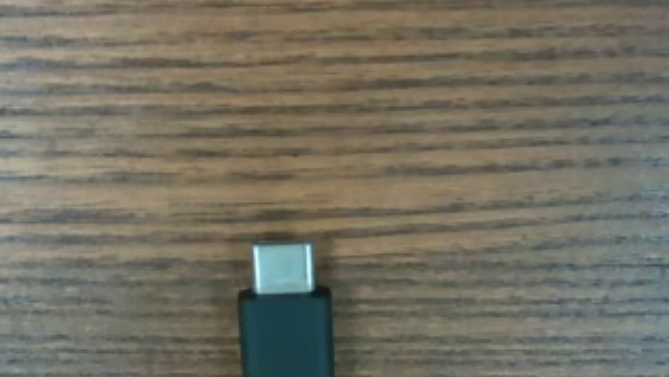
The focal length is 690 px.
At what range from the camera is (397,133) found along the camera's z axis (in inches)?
3.63

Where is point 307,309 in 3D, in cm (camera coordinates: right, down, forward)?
(-0.4, 1.6, 8.8)

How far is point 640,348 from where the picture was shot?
9.8 cm

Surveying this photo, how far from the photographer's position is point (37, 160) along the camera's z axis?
88 millimetres

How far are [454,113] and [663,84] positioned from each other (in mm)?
28

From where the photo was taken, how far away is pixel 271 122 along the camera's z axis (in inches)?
3.56

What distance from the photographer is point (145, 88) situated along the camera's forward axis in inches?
3.48

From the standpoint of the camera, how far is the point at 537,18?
9.3 centimetres

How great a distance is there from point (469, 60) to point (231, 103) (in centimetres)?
3.1

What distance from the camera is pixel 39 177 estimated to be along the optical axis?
0.088 meters

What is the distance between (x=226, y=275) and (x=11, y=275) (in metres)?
0.028

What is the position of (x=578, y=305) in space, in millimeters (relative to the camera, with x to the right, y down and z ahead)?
(34, 16, 97)

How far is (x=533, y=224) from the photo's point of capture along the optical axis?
0.095m

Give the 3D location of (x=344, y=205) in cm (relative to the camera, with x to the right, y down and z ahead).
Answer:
(0.1, 0.2, 9.2)

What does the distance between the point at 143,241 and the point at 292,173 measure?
22 mm

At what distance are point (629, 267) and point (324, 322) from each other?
43 millimetres

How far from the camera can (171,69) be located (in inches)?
3.49

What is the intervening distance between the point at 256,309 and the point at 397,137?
1.14 inches
